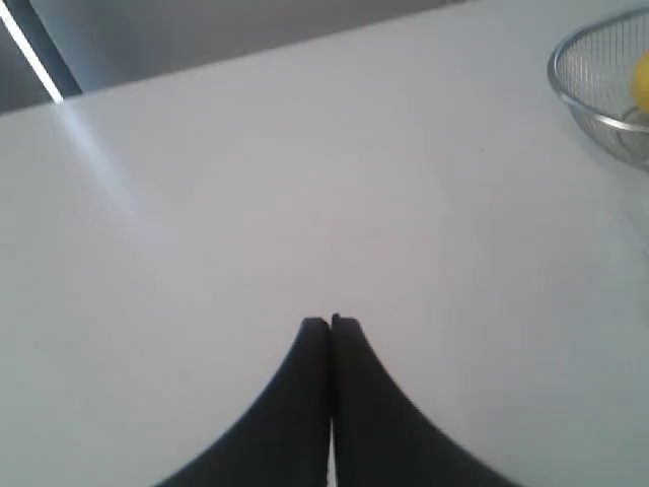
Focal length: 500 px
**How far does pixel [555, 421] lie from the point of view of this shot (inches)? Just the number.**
8.9

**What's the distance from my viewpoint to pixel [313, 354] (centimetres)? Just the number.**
9.7

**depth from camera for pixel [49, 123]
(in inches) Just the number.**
25.9

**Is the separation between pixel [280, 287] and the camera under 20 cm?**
no

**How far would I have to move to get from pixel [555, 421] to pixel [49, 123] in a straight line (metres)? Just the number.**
0.668

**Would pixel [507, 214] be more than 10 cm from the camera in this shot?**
yes

